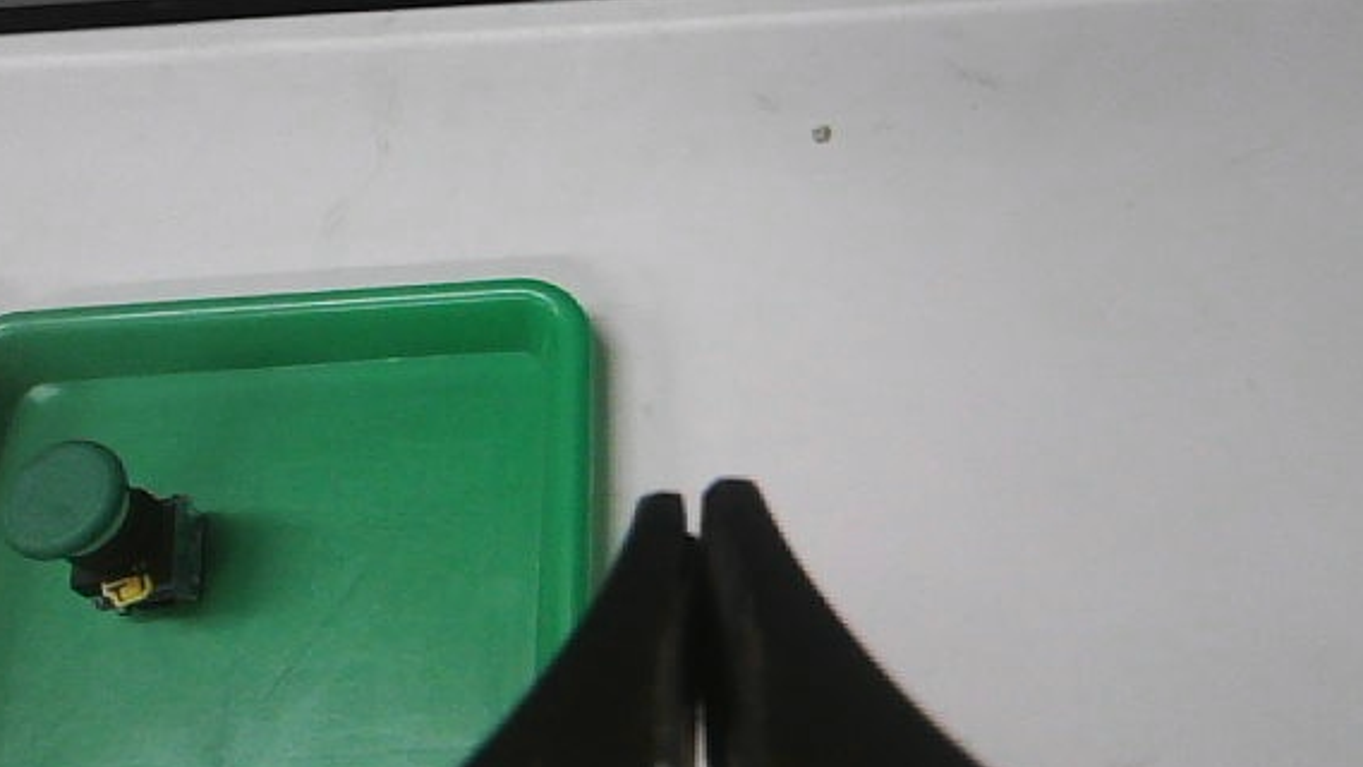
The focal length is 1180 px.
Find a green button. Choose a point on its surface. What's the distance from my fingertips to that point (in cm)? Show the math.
Where the fingertips would meet: at (717, 578), depth ≈ 11.7 cm
Green button: at (68, 497), depth ≈ 36.2 cm
Ahead = object depth − fingertip depth = 36.2 − 11.7 = 24.5 cm
Right of the fingertips ≈ -19.1 cm
Down from the fingertips ≈ 4.2 cm
Total distance = √(ahead² + right² + down²) = √(24.5² + (-19.1)² + 4.2²) = 31.3 cm
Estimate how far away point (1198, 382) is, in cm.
45.6
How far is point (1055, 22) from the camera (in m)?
0.56
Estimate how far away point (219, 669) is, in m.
0.41
